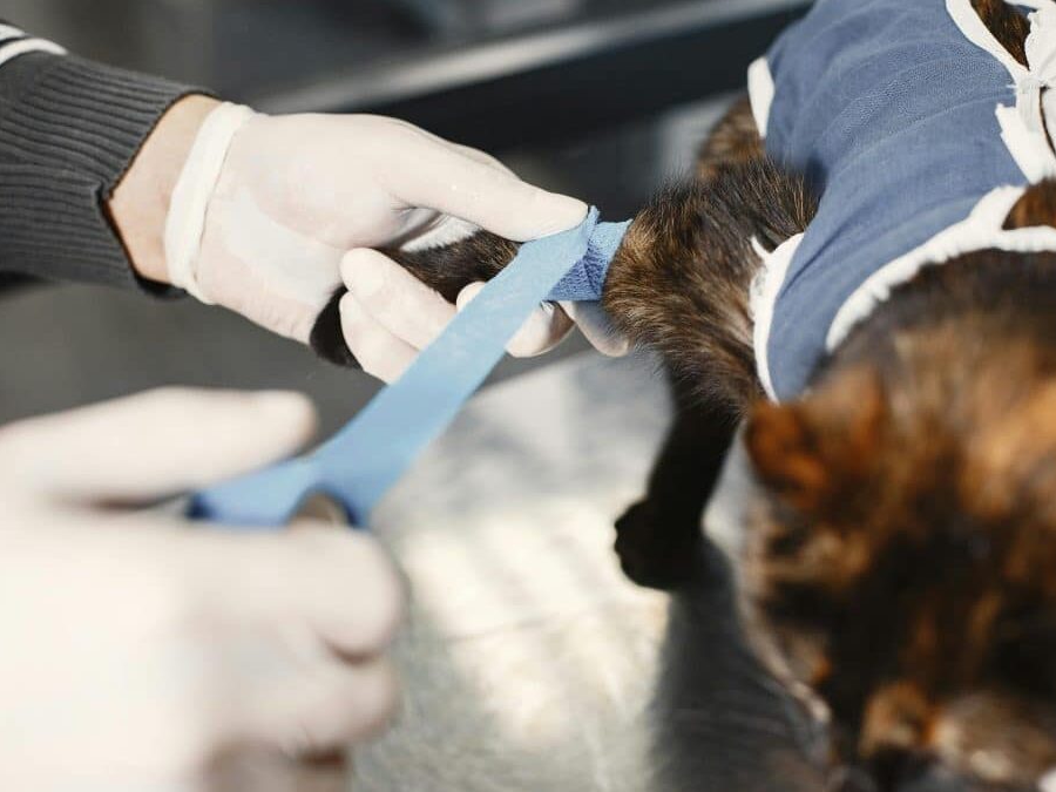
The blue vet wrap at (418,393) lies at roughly 58.9 cm from the camera.
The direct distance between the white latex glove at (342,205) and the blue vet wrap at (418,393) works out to 22.4 cm.
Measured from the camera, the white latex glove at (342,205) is 79.0 cm away.
